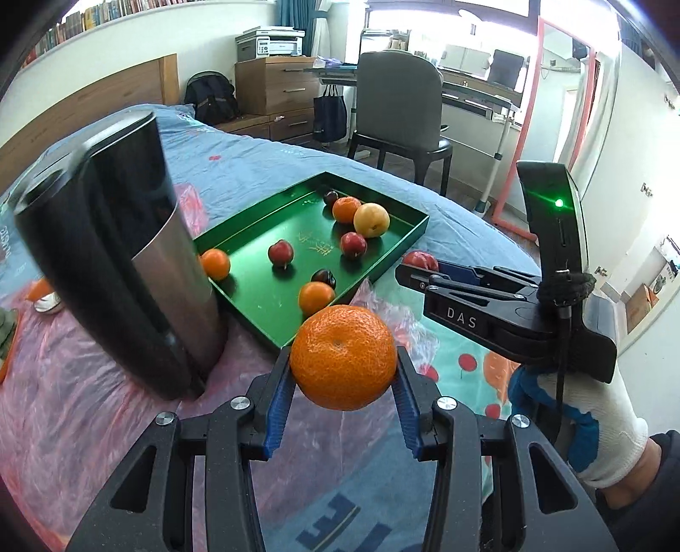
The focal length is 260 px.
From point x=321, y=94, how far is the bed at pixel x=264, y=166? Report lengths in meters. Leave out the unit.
1.55
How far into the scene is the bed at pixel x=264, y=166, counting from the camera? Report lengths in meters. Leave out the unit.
0.56
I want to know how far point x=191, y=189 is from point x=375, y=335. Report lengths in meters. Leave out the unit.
0.55
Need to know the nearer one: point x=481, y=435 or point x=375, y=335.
point x=481, y=435
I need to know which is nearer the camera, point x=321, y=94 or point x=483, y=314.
point x=483, y=314
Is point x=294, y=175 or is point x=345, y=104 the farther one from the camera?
point x=345, y=104
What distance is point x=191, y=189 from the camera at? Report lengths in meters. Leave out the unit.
0.47
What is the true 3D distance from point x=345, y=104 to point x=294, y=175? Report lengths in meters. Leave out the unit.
1.47
